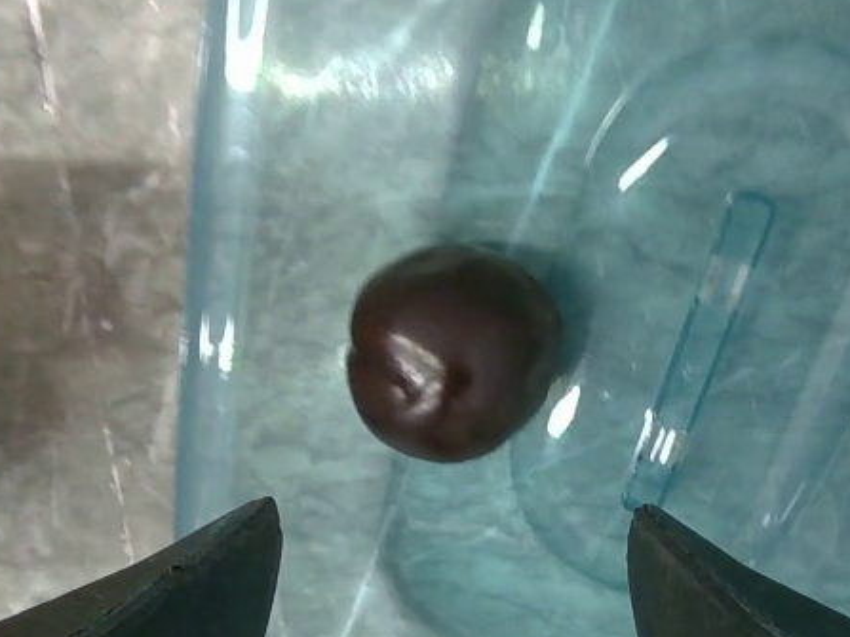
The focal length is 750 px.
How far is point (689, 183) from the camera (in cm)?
21.7
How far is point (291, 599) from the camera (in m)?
0.325
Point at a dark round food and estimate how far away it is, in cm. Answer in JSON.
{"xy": [453, 354], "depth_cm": 20.0}
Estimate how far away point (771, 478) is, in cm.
24.0
